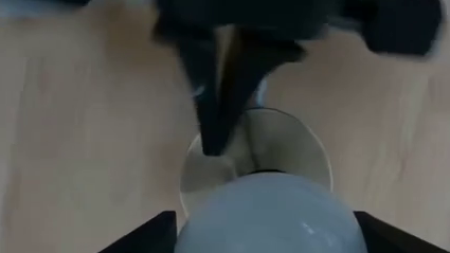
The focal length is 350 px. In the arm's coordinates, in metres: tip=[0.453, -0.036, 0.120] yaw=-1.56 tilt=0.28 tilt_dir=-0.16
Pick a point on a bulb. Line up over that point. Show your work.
Bulb: at (269, 241)
Going straight down, the gripper lands at: (260, 223)
Offset right in the picture ≈ -0.001 m
Offset up in the picture ≈ 0.001 m
Picture right, in the arm's axes = (cos(yaw), sin(yaw)) = (cos(-1.56), sin(-1.56)) = (0.011, -1.000)
Picture up, in the arm's axes = (-sin(yaw), cos(yaw)) = (1.000, 0.011)
Move = offset right · picture right + offset up · picture up = -0.001 · (0.011, -1.000) + 0.001 · (1.000, 0.011) = (0.001, 0.001) m
New position = tip + move = (0.453, -0.036) + (0.001, 0.001) = (0.454, -0.035) m
Length of the move = √(0.001² + 0.001²) = 0.001 m
Lined up before moving (within 0.02 m)? 0.001 < 0.02, so yes
